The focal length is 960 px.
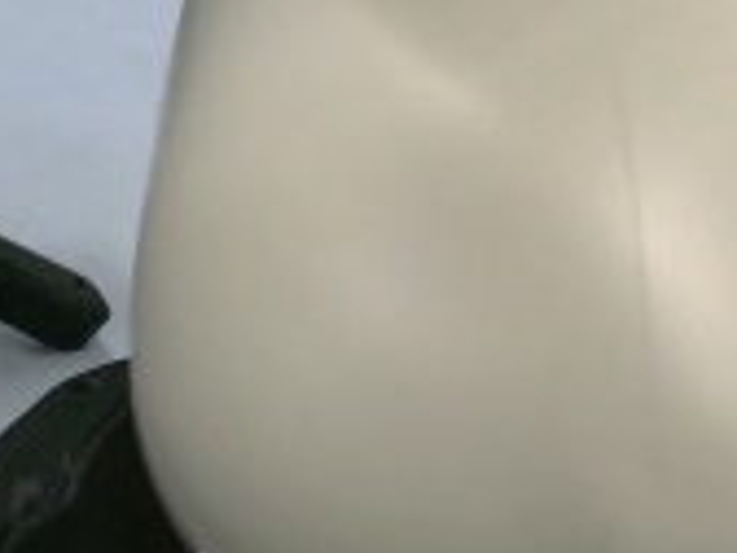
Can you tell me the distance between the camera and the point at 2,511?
7.0cm

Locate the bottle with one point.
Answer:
(598, 326)

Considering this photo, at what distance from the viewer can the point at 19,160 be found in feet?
1.119

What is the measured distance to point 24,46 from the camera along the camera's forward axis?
1.266ft

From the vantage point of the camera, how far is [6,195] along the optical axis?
330 mm

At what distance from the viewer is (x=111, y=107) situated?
14.01 inches
